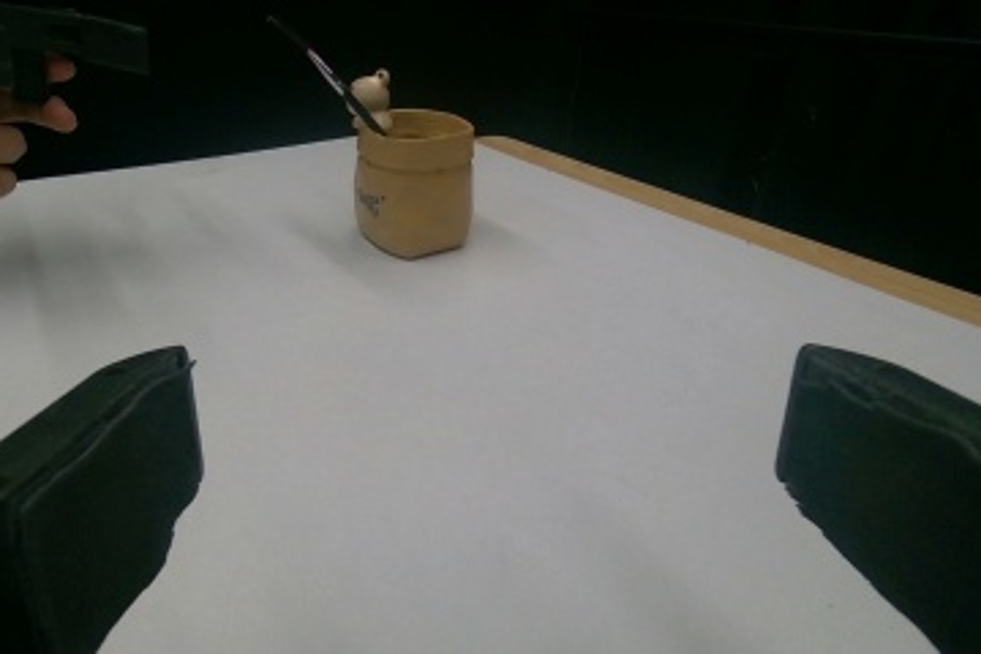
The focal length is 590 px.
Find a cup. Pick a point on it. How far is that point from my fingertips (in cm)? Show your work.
Where the fingertips would meet: pixel (479, 361), depth ~ 11.2 cm
Cup: pixel (415, 162), depth ~ 34.8 cm
Ahead = object depth - fingertip depth = 34.8 - 11.2 = 23.6 cm
Right of the fingertips ~ -1.9 cm
Down from the fingertips ~ -10.3 cm
Total distance = sqrt(ahead**2 + right**2 + down**2) = sqrt(23.6**2 + (-1.9)**2 + (-10.3)**2) = 25.8 cm
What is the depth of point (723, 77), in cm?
135.1
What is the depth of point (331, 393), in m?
0.263
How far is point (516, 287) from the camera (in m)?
0.354
